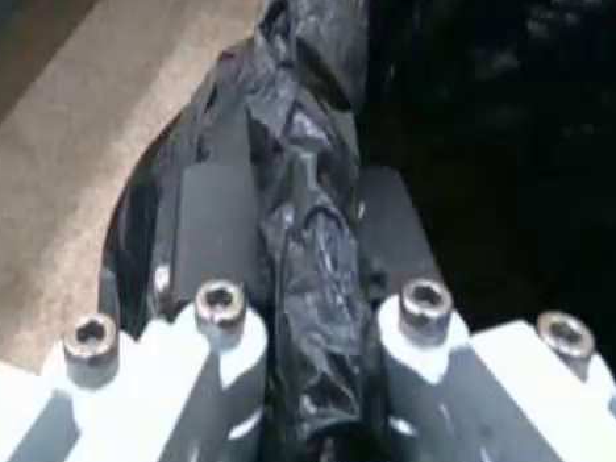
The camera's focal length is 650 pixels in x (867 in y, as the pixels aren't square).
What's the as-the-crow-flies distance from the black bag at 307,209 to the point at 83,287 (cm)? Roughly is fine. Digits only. 58
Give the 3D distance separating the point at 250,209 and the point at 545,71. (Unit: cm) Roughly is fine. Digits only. 13
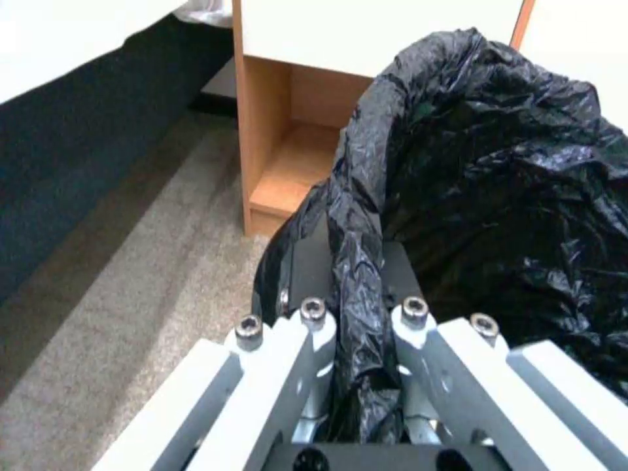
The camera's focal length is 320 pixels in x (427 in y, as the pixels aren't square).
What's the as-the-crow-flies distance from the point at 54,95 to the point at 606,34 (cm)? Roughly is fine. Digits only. 63
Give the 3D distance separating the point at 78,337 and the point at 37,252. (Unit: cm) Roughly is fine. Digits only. 22
